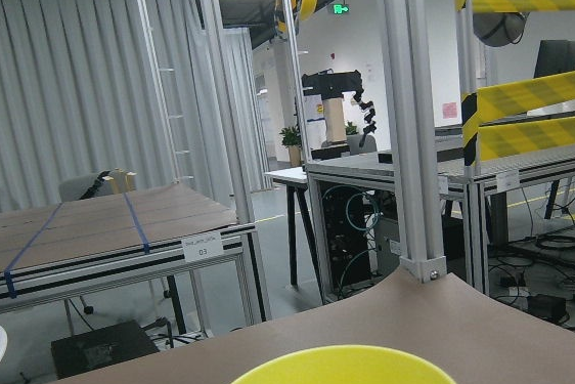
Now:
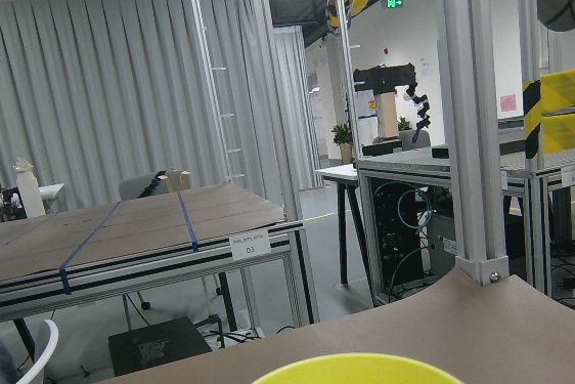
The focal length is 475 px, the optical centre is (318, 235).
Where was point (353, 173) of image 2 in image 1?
[303, 176]
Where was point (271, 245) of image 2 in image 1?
[224, 247]
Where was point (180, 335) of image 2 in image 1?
[128, 338]
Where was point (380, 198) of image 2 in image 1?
[328, 200]
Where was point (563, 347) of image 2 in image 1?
[491, 334]
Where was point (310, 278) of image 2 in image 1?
[262, 279]
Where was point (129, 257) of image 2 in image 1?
[78, 260]
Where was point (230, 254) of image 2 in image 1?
[183, 256]
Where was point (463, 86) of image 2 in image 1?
[406, 103]
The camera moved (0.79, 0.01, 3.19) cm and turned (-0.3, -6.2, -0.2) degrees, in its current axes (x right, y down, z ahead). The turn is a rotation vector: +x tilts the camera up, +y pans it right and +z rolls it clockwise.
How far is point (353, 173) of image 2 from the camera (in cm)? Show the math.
Same point in image 1: (303, 176)
Lens distortion: small
Without the rotation = (303, 176) rotated by (0.3, 6.2, 0.2) degrees = (355, 173)
Shift in x = 355 − 353 = 2 px, too small to triangulate
Estimated depth ≈ 243.8 cm
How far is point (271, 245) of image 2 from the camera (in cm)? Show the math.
Same point in image 1: (224, 247)
Lens distortion: small
Without the rotation = (224, 247) rotated by (0.3, 6.2, 0.2) degrees = (276, 244)
Shift in x = 276 − 271 = 5 px, too small to triangulate
Estimated depth ≈ 99.0 cm
